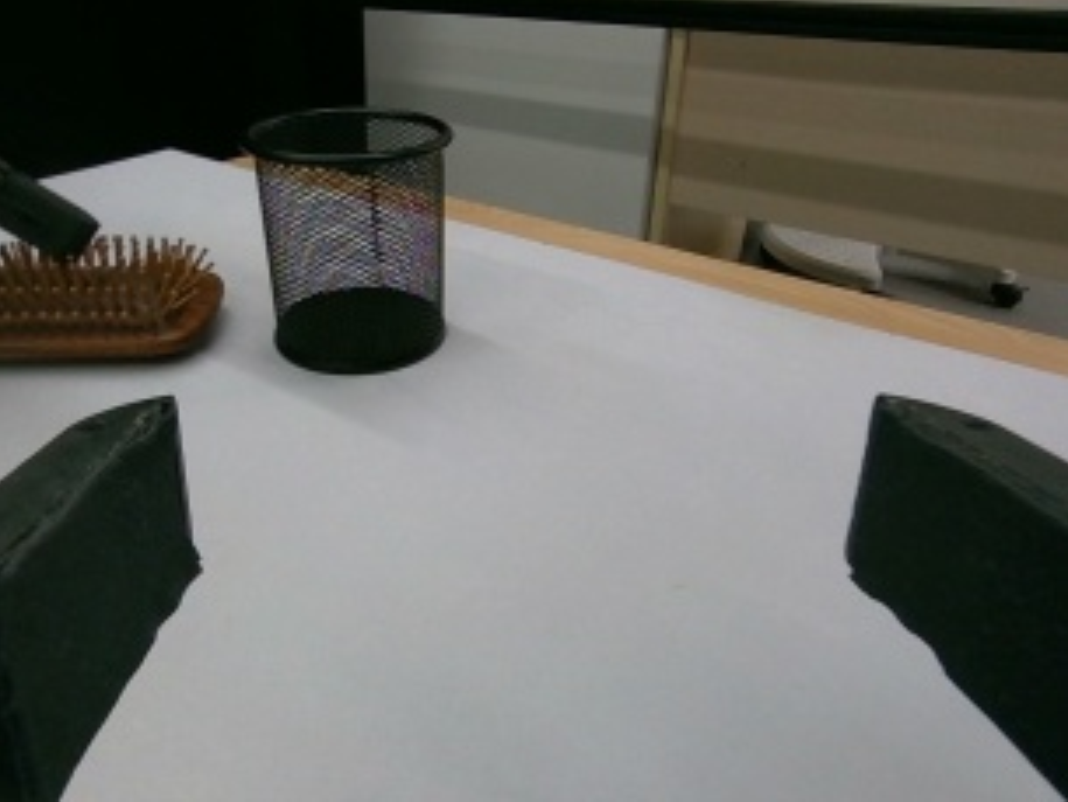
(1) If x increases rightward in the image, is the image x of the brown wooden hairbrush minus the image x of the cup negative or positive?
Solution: negative
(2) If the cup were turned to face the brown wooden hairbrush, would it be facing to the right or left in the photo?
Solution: left
